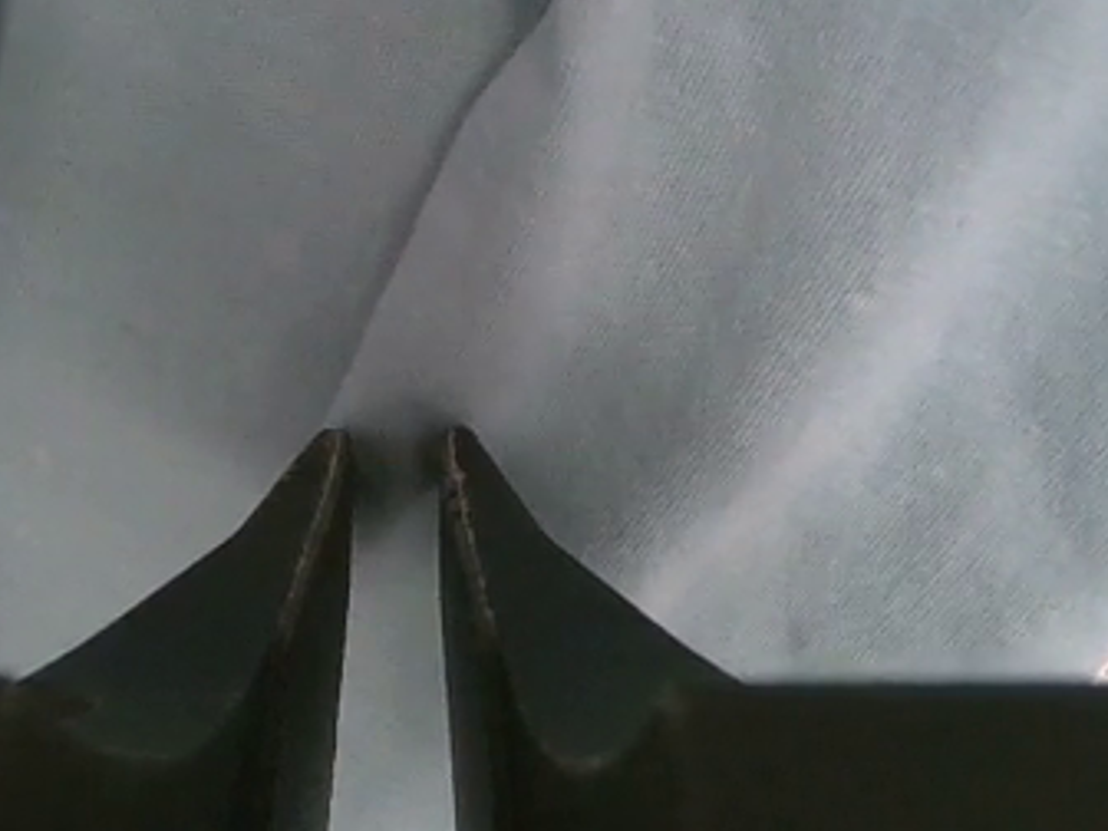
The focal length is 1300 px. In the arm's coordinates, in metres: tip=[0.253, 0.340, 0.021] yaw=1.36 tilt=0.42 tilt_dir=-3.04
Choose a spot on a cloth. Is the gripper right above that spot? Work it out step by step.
Cloth: pixel (766, 1)
Spot straight below the gripper: (391, 461)
Offset right in the image: about 0.034 m
Offset up in the image: about 0.055 m
Image right, in the arm's axes = (cos(yaw), sin(yaw)) = (cos(1.36), sin(1.36)) = (0.209, 0.978)
Image up, in the arm's axes = (-sin(yaw), cos(yaw)) = (-0.978, 0.209)
Move = offset right * image right + offset up * image up = 0.034 * (0.209, 0.978) + 0.055 * (-0.978, 0.209) = (-0.047, 0.045) m
Goal = tip + move = (0.253, 0.340) + (-0.047, 0.045) = (0.206, 0.385) m
Length of the move = sqrt((-0.047)^2 + 0.045^2) = 0.065 m
Lined up (within 0.02 m)? 0.065 >= 0.02, so no
